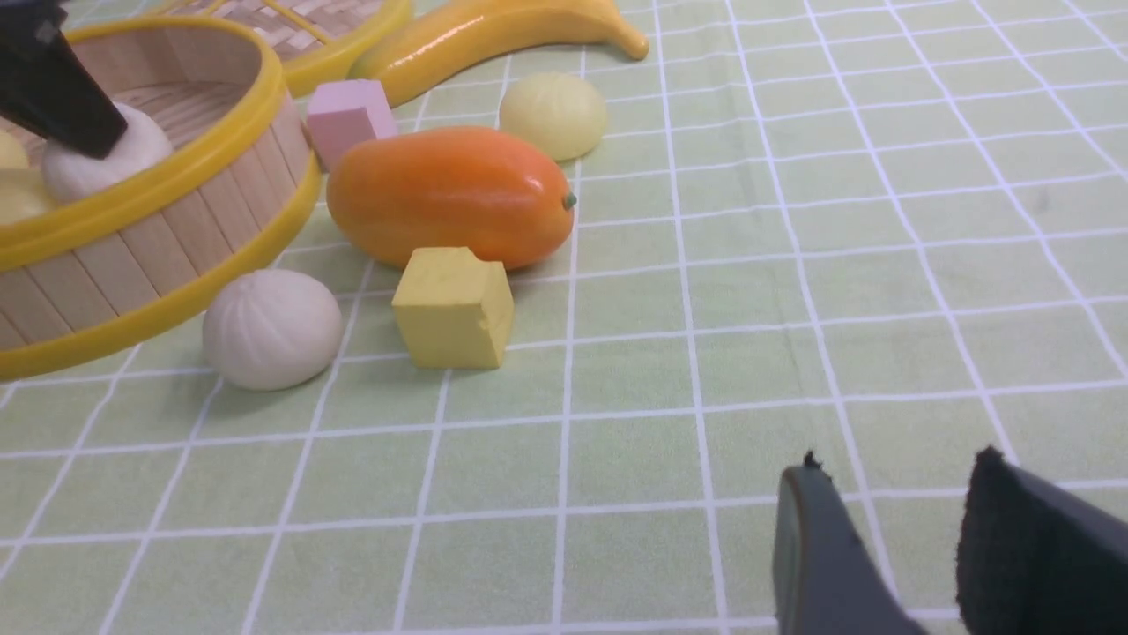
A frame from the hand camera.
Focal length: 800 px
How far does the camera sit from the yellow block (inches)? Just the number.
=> 11.6
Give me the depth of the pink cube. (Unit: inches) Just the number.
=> 16.3
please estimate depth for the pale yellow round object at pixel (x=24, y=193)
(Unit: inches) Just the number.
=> 14.0
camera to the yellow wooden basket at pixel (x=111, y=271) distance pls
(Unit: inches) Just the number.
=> 13.1
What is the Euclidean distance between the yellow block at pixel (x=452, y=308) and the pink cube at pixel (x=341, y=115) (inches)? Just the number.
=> 6.9
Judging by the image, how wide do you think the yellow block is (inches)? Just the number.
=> 1.9
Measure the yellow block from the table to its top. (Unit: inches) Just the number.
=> 1.3
